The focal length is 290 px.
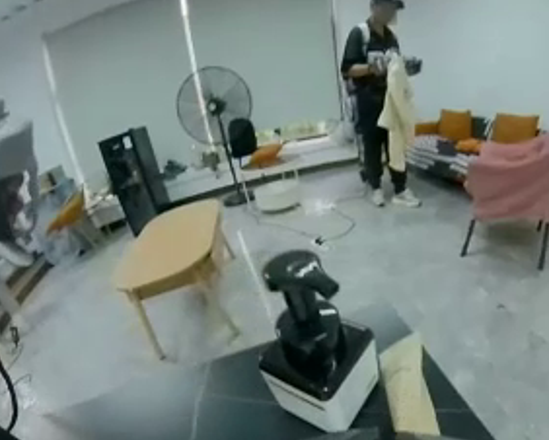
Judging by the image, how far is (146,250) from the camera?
1.621 meters

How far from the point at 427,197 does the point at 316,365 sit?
108.70 inches

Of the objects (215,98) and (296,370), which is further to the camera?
(215,98)

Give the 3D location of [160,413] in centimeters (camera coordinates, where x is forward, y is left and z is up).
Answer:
(26.9, 12.9, -18.6)

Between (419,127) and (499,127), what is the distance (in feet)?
3.511

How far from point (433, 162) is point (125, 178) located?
3.087 meters

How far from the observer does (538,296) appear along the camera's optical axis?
3.491ft

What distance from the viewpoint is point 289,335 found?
0.190 m

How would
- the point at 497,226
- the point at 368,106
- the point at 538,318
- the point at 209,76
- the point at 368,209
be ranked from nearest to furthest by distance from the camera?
the point at 538,318
the point at 497,226
the point at 368,106
the point at 368,209
the point at 209,76

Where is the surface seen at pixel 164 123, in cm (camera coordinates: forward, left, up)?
(388.2, 141.1, 121.1)

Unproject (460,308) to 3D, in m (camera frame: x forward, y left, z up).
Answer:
(1.195, -0.903, -0.426)

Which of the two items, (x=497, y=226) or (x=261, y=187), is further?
(x=261, y=187)

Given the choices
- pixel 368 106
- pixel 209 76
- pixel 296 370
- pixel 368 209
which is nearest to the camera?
pixel 296 370

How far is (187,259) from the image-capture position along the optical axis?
4.541 ft

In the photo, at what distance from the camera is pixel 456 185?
2.679m

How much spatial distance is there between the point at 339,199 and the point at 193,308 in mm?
1747

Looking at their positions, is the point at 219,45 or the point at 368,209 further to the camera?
the point at 219,45

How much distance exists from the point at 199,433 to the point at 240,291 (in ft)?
5.569

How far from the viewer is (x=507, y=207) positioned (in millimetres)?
1314

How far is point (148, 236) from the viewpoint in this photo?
179.9 cm

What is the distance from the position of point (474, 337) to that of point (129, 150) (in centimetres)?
331.3

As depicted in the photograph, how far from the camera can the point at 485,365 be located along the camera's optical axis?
2.838 ft

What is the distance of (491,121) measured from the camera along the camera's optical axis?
2.482 meters
